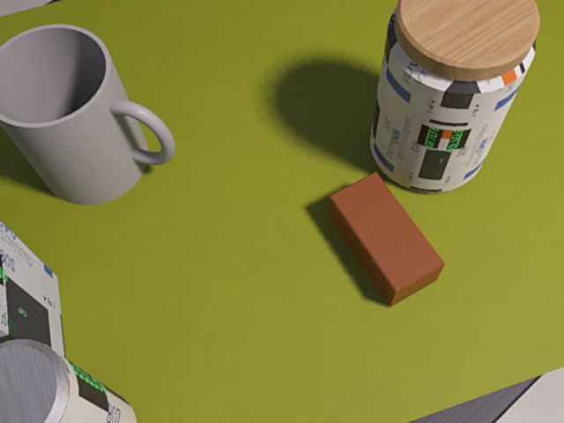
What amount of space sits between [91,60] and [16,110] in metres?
0.064

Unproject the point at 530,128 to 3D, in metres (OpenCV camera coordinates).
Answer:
(0.196, -0.066, 0.490)

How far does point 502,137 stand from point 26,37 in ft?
1.173

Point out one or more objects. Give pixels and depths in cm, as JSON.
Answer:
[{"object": "jar", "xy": [448, 86], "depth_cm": 35.6}, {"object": "block", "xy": [384, 239], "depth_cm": 41.5}, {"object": "mug", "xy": [85, 138], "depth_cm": 40.5}]

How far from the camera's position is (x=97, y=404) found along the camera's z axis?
1.049 ft

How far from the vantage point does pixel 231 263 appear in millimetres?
447

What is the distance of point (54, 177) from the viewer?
0.439 m

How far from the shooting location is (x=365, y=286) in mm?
435

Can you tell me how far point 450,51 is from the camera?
34.4 cm

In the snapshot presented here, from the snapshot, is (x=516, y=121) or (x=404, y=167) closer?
(x=404, y=167)

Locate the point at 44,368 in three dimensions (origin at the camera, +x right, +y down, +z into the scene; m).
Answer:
(-0.108, 0.072, 0.283)

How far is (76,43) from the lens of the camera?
1.410 ft

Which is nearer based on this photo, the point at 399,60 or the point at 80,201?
the point at 399,60

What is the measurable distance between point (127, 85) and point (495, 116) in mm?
302

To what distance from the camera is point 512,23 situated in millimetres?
352

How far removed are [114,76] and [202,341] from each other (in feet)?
0.613

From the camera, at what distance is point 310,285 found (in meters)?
0.437

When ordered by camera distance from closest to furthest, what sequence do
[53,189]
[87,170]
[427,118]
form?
[427,118] < [87,170] < [53,189]
